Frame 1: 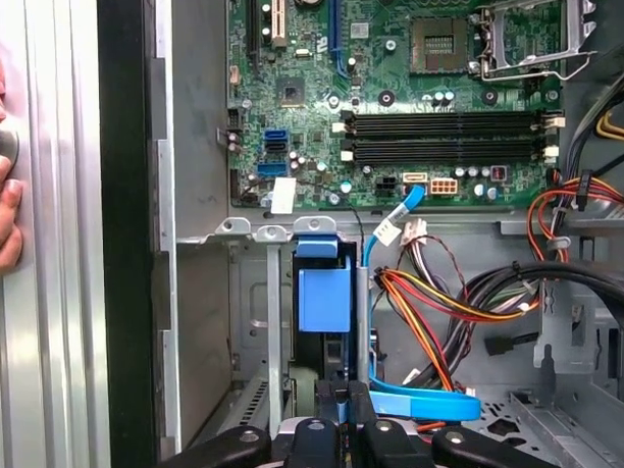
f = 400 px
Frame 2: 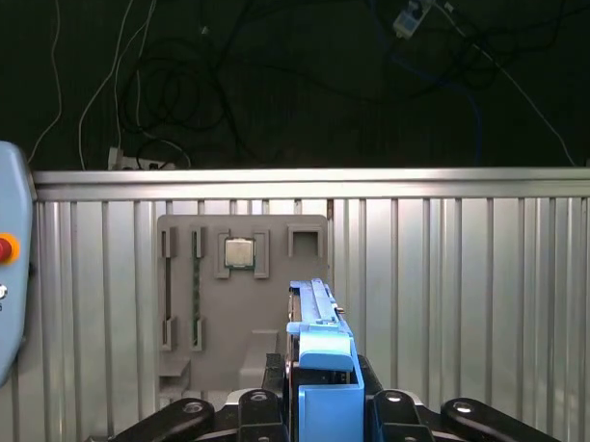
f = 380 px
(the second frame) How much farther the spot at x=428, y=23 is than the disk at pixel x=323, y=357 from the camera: 115 cm.
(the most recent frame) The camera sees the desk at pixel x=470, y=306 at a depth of 47 cm.
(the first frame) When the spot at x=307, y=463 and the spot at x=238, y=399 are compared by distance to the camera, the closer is the spot at x=307, y=463.
